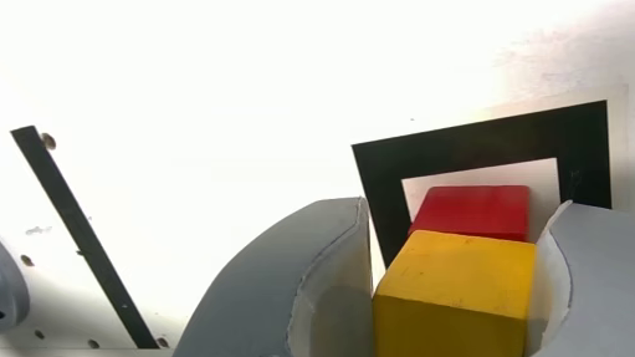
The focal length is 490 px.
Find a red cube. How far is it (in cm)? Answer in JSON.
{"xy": [472, 209], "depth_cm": 17.8}
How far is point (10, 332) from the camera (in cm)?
36.0
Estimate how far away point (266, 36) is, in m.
0.19
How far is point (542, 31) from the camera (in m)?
0.16
